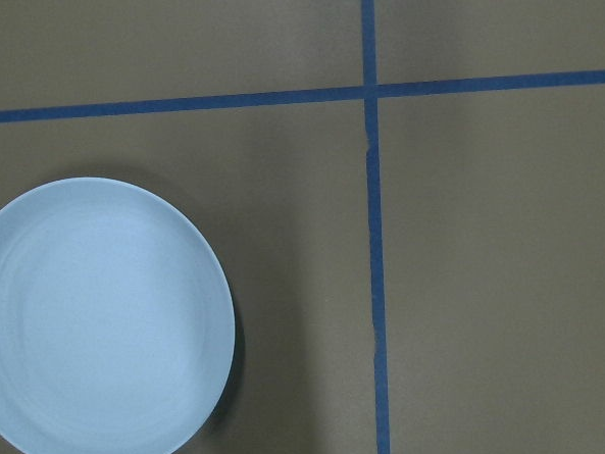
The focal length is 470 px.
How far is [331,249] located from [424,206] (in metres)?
0.08

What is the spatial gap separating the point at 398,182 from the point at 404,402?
0.17 m

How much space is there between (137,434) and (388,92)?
334 millimetres

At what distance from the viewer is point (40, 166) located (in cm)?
39.7

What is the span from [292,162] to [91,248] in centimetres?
17.8

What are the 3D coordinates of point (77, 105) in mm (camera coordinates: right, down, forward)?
(-186, -100, 392)

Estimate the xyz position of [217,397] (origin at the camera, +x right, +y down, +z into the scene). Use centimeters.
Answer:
(-6.3, 12.7, 35.3)

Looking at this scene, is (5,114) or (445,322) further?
(5,114)

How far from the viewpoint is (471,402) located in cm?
35.8

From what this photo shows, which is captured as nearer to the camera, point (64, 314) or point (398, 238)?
point (398, 238)

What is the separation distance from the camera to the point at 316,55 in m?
0.37

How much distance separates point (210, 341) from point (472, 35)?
1.019ft

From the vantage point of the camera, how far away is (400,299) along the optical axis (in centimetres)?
36.4

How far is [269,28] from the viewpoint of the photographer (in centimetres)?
37.3

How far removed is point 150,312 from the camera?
15.09 inches

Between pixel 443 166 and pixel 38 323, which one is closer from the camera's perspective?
pixel 443 166

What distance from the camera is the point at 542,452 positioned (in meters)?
0.35

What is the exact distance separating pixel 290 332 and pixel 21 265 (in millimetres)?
226

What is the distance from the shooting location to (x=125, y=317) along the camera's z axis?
1.265 ft

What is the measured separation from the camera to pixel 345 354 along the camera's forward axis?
0.37 metres

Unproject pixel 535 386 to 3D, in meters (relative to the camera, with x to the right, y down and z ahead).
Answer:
(0.176, 0.120, 0.353)
